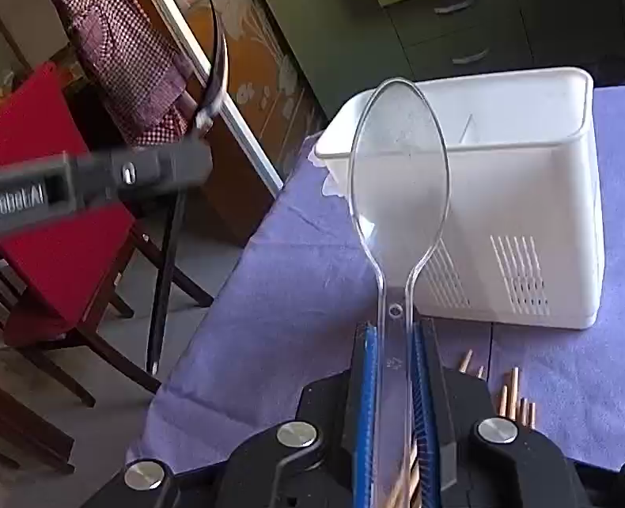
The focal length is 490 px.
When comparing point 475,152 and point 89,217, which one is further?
point 89,217

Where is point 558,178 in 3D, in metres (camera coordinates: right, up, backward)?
(0.106, 0.032, -0.189)

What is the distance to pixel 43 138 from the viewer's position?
109.3 cm

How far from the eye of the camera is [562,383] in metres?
0.26

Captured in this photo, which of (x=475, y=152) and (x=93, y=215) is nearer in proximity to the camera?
(x=475, y=152)

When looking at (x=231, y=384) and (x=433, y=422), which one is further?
(x=231, y=384)

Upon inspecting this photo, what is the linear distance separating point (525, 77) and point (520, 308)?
5.61 inches

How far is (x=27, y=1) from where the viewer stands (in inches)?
89.10

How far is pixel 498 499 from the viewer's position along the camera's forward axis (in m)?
0.07

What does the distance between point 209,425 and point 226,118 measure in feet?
3.54

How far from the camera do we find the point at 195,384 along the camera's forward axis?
1.352 feet

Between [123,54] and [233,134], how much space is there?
393mm

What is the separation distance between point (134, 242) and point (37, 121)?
0.51 meters

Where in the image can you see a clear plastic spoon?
(399,175)

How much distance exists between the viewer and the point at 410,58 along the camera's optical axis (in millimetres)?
1704

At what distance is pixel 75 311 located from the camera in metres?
1.21

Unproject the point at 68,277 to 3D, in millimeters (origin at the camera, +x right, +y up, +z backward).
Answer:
(-660, -70, -1196)

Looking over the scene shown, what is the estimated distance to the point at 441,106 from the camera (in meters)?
0.25
